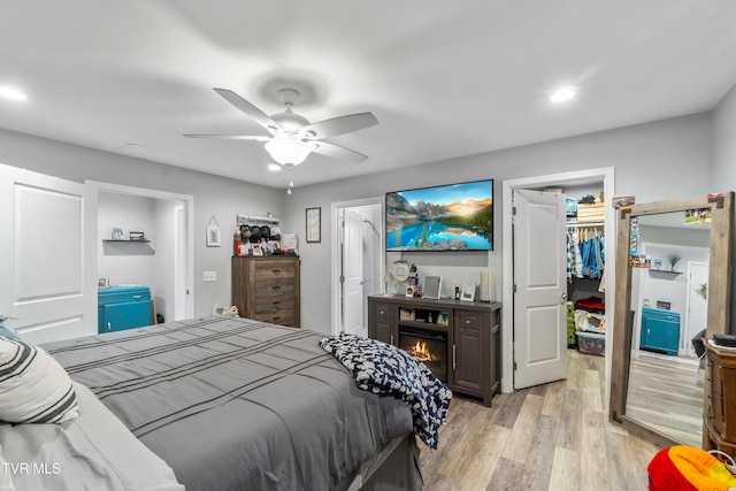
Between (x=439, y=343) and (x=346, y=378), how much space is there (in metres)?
1.98

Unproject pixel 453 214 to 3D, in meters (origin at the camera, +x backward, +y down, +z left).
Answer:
(-3.52, -0.34, -0.94)

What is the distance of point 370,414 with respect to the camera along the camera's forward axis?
1464mm

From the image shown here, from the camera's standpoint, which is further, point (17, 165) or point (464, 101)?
point (17, 165)

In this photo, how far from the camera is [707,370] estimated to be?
1.89m

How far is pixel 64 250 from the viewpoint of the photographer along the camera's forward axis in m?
2.71

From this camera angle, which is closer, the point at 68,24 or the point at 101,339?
the point at 68,24

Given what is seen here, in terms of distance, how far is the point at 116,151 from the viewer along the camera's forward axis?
10.7 ft

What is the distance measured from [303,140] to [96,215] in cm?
238

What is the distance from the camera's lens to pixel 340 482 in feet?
4.41

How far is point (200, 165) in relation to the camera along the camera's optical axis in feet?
12.4

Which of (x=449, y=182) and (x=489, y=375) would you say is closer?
(x=489, y=375)

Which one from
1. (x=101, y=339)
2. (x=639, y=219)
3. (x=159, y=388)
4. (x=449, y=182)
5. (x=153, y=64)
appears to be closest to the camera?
(x=159, y=388)

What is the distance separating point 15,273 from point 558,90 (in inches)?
159

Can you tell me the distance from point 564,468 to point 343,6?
2889 millimetres

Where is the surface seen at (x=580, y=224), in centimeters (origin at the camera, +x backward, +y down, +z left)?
(-445, -29, -295)

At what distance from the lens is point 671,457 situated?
1.48 meters

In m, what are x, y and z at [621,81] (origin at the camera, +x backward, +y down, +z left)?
(-1.97, -1.01, -1.56)

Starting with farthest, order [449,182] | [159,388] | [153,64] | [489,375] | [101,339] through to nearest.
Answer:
[449,182] → [489,375] → [101,339] → [153,64] → [159,388]

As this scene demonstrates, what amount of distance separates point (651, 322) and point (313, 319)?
3873mm

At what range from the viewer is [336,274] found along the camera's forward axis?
15.2 ft

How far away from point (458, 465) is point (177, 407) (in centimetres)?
180

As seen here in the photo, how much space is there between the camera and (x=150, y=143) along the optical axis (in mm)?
3021
